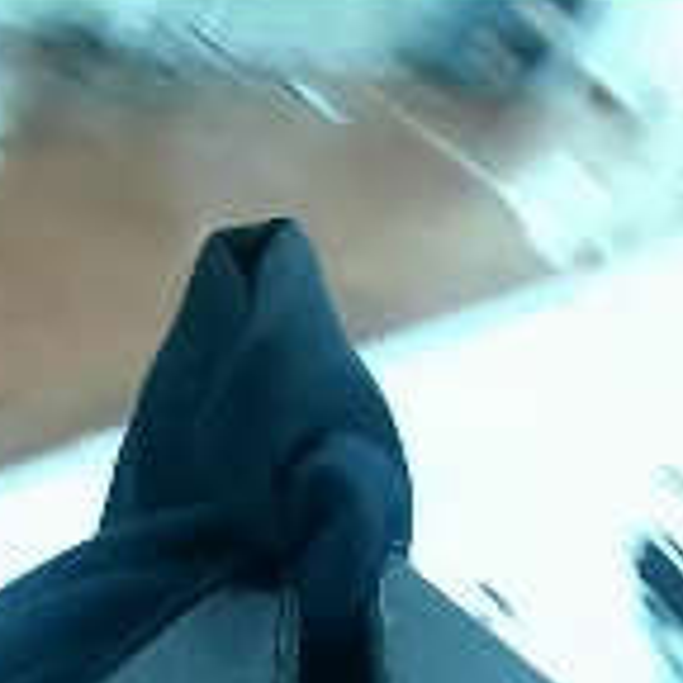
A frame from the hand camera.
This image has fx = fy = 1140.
- Measure pixel 471,372 to pixel 476,396, straight line. (in m)
= 0.06
- Measure pixel 448,415 to pixel 581,415, straight line. (in m)
= 0.28
- Measure pixel 599,675 to pixel 443,410, straight line. (in m)
= 0.42
- What's the camera's distance to pixel 476,396 in m?
= 1.54
- Of pixel 599,675 and pixel 443,410, which sits deeper in the scene?
= pixel 443,410
- How far from the camera would you say pixel 581,415 is in m?
= 1.65
